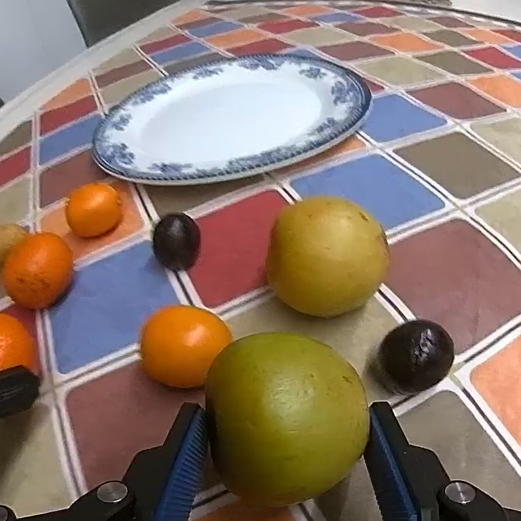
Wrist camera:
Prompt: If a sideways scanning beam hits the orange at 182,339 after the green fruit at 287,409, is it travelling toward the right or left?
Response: left

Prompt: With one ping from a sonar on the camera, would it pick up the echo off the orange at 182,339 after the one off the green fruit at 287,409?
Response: yes

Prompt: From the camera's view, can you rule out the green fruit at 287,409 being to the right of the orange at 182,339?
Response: no

